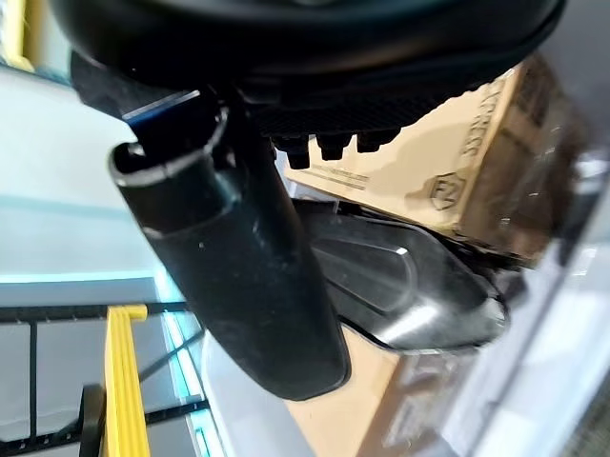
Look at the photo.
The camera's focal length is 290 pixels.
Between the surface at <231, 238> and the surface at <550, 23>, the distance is 6.9cm.
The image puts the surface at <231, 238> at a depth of 6.2cm.
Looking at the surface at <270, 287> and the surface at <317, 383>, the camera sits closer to the surface at <270, 287>.
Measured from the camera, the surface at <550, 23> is 4.6cm away.
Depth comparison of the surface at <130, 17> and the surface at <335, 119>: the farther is the surface at <335, 119>.
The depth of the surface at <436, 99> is 5.9cm.
